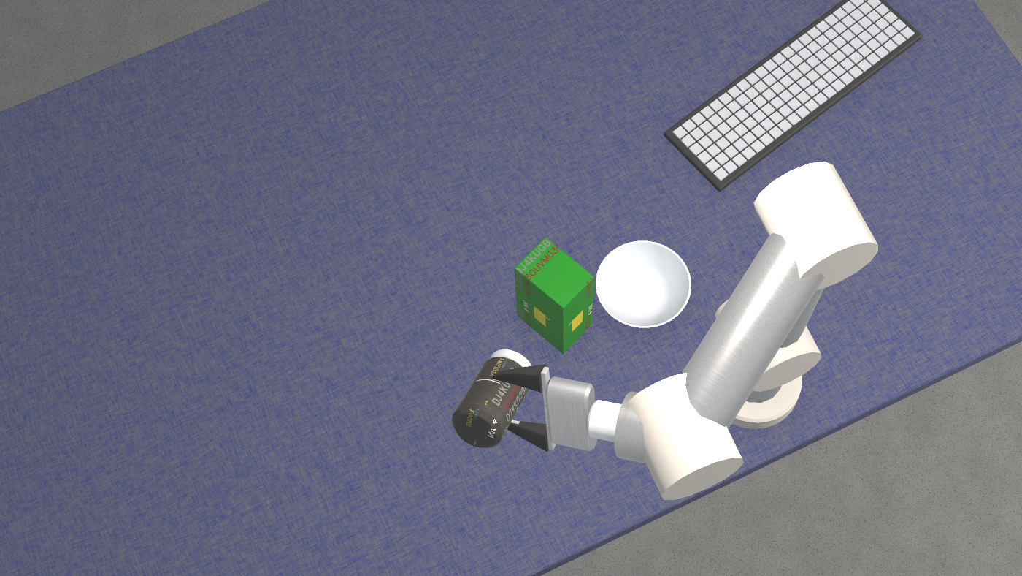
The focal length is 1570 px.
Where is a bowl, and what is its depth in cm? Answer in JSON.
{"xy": [643, 284], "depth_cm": 236.0}
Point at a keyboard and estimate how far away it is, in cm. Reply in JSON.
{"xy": [790, 88], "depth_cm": 247.6}
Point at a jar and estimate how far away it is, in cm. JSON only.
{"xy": [490, 402], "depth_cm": 186.7}
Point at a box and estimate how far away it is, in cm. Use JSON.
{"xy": [554, 294], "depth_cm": 217.4}
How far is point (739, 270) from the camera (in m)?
2.370
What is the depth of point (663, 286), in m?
2.358
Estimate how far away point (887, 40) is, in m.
2.510
